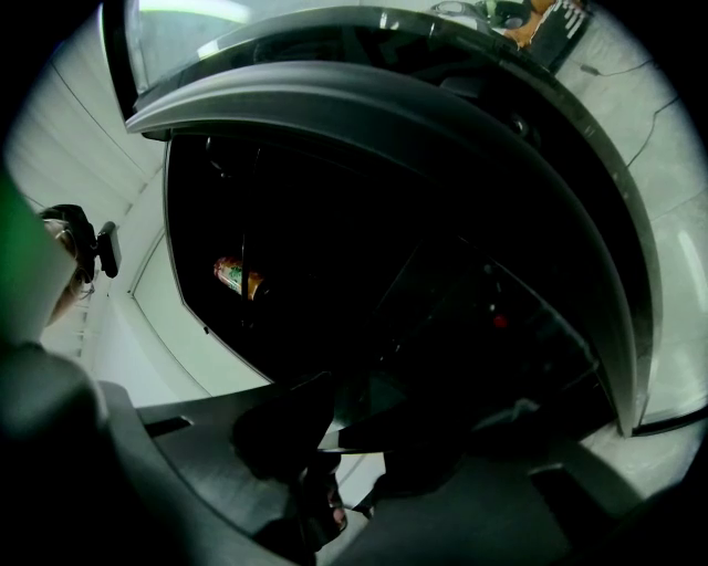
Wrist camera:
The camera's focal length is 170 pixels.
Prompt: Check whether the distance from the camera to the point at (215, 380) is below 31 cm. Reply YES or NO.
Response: NO

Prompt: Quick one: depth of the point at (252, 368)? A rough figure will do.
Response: The point at (252, 368) sits about 0.25 m away.

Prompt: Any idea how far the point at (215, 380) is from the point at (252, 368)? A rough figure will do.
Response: 0.97 m

